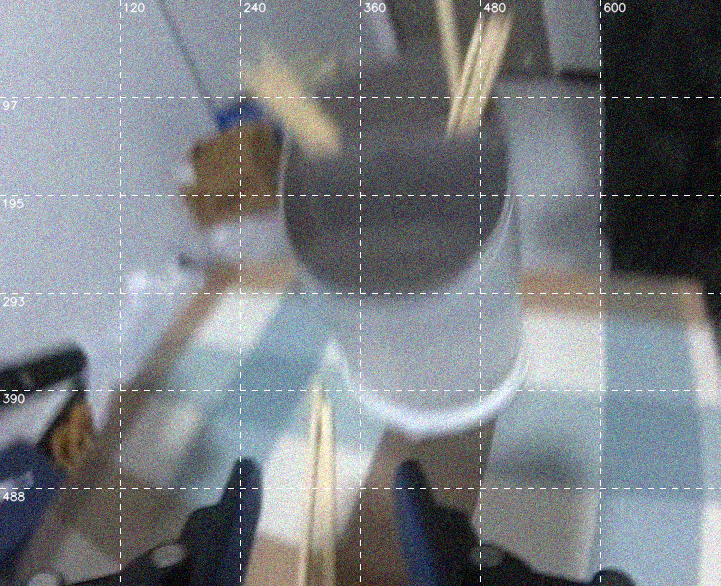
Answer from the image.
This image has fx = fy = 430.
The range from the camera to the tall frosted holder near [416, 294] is 15.7 cm.
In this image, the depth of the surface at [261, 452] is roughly 24.2 cm.
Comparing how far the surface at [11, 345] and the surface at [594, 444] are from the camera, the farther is the surface at [11, 345].
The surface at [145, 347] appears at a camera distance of 83.0 cm.
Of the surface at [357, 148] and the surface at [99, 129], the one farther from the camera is the surface at [99, 129].
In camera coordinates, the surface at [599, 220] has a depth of 97.3 cm.
